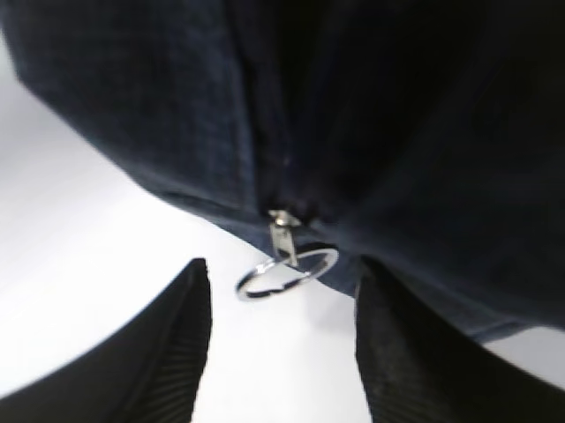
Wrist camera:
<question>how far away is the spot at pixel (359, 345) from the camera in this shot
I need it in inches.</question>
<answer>Around 4.4 in.</answer>
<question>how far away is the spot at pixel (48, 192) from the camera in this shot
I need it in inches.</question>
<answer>Around 8.2 in.</answer>
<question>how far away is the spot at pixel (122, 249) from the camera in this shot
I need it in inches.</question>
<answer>Around 7.7 in.</answer>
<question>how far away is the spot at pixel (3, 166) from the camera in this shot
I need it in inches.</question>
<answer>Around 8.5 in.</answer>
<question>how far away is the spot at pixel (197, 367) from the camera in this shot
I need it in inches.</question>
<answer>Around 4.1 in.</answer>
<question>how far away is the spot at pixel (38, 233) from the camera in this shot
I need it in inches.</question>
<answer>Around 8.0 in.</answer>
